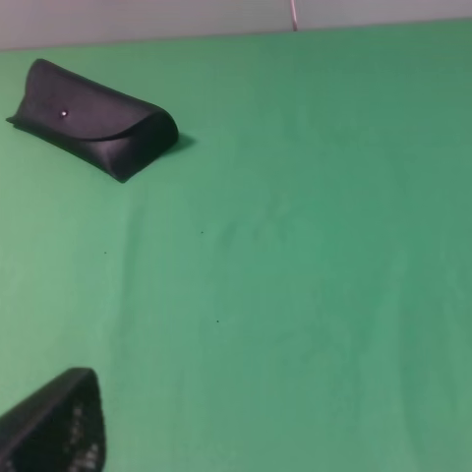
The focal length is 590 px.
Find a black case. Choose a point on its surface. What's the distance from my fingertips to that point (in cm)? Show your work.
Where the fingertips would meet: pixel (326, 392), depth ≈ 12.0 cm
Black case: pixel (116, 132), depth ≈ 52.2 cm
Ahead = object depth - fingertip depth = 52.2 - 12.0 = 40.2 cm
Right of the fingertips ≈ -16.8 cm
Down from the fingertips ≈ -12.5 cm
Total distance = √(ahead² + right² + down²) = √(40.2² + (-16.8)² + (-12.5)²) = 45.3 cm
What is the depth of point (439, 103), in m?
0.554
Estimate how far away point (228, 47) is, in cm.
65.4
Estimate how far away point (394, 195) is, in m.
0.484
